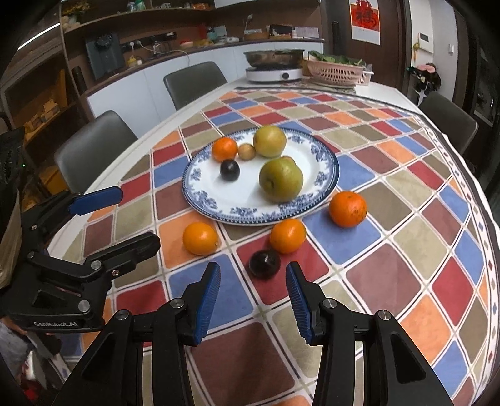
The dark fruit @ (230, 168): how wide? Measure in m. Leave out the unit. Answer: 0.03
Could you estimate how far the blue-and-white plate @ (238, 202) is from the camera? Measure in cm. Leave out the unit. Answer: 23
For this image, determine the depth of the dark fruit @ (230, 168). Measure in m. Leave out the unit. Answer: 0.24
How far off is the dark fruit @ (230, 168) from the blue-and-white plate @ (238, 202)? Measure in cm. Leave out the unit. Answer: 5
